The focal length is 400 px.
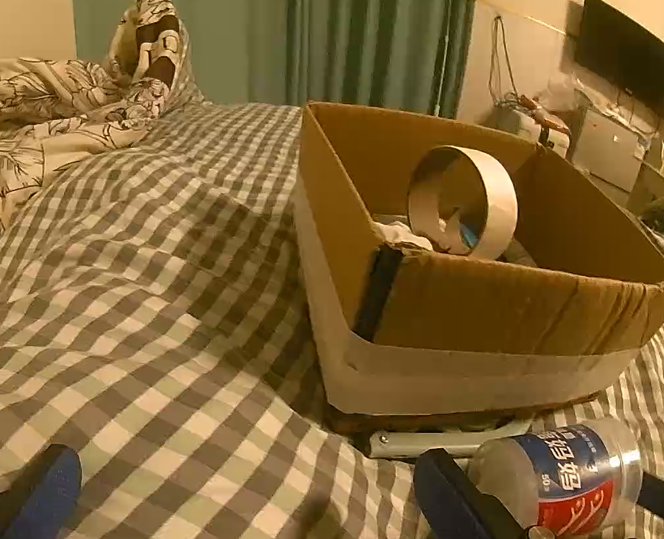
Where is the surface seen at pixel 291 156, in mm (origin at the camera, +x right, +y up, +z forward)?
(-42, 128, 443)

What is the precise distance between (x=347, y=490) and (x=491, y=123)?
221.3cm

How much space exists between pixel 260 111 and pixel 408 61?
1744 mm

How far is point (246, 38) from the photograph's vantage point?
1375mm

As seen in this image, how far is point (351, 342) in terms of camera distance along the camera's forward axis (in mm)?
152

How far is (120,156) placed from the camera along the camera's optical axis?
12.55 inches

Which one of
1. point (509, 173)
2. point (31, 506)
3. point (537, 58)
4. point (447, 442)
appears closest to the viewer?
point (31, 506)

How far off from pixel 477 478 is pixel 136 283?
196 mm

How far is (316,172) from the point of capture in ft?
0.722

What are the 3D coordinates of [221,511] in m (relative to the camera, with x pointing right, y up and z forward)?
(-0.028, -0.065, 0.092)

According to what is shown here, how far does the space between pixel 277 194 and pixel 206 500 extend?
301mm

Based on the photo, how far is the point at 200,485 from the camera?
0.095 m

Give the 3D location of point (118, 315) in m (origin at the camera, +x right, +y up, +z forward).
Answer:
(-0.092, -0.018, 0.156)

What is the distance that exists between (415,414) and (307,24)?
7.206 ft

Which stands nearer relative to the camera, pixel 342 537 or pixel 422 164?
pixel 342 537

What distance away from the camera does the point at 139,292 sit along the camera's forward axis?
0.581 feet

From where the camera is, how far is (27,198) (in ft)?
0.899

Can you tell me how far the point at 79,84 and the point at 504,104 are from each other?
1973 mm

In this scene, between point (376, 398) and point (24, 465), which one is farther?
point (376, 398)

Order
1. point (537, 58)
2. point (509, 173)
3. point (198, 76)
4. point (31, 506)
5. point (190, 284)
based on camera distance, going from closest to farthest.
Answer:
point (31, 506) → point (190, 284) → point (509, 173) → point (198, 76) → point (537, 58)

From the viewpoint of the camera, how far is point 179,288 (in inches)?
8.49

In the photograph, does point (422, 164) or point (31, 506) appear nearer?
point (31, 506)

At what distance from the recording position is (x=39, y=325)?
0.138 meters
